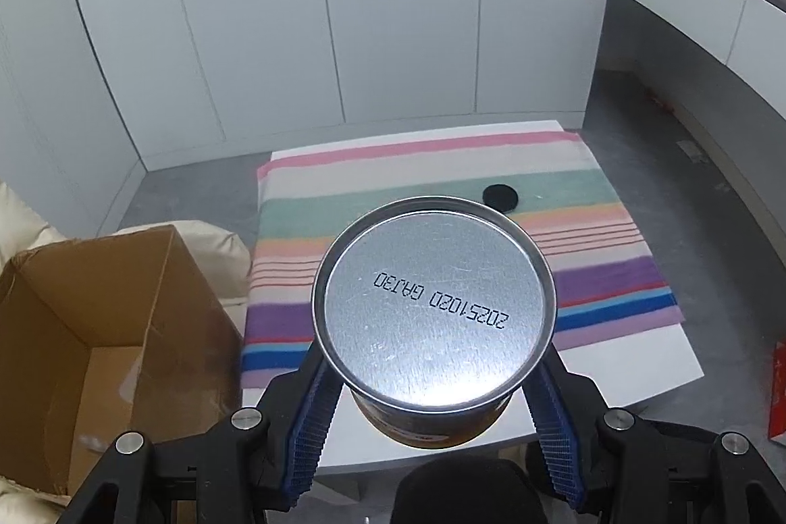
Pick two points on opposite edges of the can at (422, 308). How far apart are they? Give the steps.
True span ~ 5.4 cm
Edge pixels: (333, 243), (522, 381)
Span in the image = sqrt((522 - 333)**2 + (381 - 243)**2) = 234 px
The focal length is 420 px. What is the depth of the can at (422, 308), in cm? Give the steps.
Depth = focal length * true span / span in the image = 420 * 5.4 / 234 = 9.7 cm
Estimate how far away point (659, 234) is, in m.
1.169
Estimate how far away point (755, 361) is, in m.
0.856
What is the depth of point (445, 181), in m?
0.648
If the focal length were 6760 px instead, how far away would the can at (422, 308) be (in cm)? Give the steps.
Depth = focal length * true span / span in the image = 6760 * 5.4 / 234 = 156.0 cm
